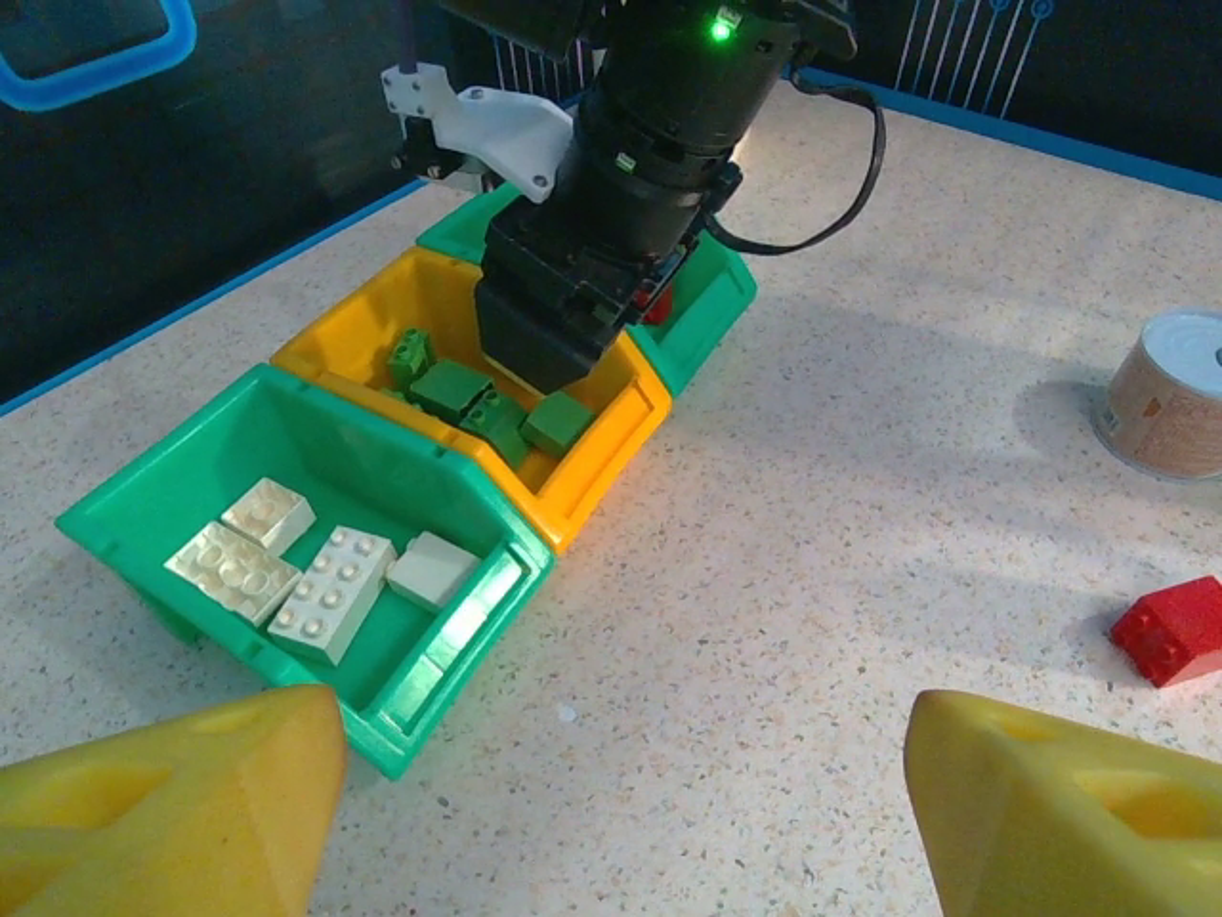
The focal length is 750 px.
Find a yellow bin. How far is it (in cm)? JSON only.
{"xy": [426, 287], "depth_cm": 44.6}
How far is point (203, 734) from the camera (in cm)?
7.6
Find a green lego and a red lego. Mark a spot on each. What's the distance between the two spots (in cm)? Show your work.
Green lego: at (558, 421), depth ≈ 41.9 cm
Red lego: at (1169, 631), depth ≈ 31.9 cm
Offset across the image ≈ 28.8 cm
Depth offset = 41.9 − 31.9 = 10.0 cm
Total distance = √(offset across the image² + depth offset²) = √(28.8² + 10.0²) = 30.5 cm
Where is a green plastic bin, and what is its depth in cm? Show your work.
Pixel: (371, 476)
Edges: (170, 435), (480, 661)
Span in the image = √((480 − 170)² + (661 − 435)²) = 384 px
Physical span ≈ 18.5 cm
Distance = focal length × physical span ÷ span in the image = 750 × 18.5 ÷ 384 = 36.1 cm
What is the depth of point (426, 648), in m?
0.315
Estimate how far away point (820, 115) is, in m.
0.717
